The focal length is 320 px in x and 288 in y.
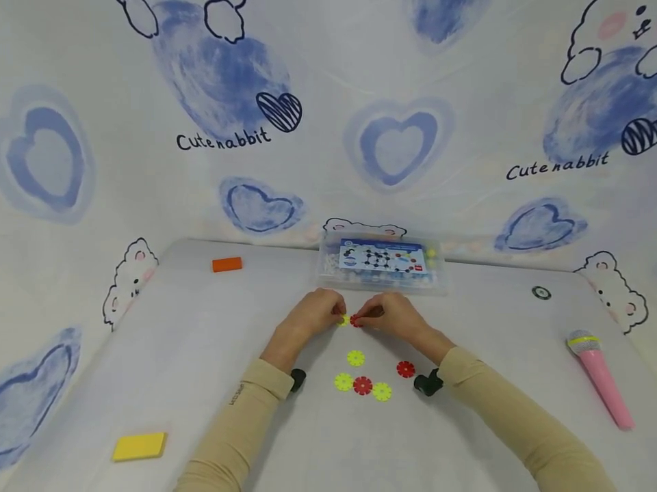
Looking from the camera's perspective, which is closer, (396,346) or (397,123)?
(397,123)

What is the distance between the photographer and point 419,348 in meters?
0.504

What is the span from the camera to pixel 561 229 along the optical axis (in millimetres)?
691

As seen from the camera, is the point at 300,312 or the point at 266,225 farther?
the point at 266,225

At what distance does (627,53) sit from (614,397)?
60.4 cm

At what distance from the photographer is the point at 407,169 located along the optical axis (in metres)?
0.567

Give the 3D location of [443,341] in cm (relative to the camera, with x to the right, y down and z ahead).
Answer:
(18.2, 16.8, 49.3)

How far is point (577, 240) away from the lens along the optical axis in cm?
71.2

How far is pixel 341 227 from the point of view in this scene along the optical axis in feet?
2.447

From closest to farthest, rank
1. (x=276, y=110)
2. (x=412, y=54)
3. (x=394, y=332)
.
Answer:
1. (x=412, y=54)
2. (x=276, y=110)
3. (x=394, y=332)

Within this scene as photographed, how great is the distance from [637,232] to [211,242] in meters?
0.912

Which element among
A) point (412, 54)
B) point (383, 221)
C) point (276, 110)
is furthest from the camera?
point (383, 221)

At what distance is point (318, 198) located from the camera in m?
0.661

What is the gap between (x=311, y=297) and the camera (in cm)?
54.3

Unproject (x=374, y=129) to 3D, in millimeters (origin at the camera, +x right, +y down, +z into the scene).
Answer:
(72, -204, 494)

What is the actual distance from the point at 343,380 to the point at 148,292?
1.453 feet

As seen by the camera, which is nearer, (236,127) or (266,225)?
(236,127)

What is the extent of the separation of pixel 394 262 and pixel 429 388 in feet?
0.936

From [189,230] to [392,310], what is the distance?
495mm

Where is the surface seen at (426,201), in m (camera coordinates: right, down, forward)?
(0.202, -0.102, 0.642)

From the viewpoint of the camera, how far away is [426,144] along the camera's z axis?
1.771 feet

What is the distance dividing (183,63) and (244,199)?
0.277 metres

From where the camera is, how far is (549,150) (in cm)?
55.8
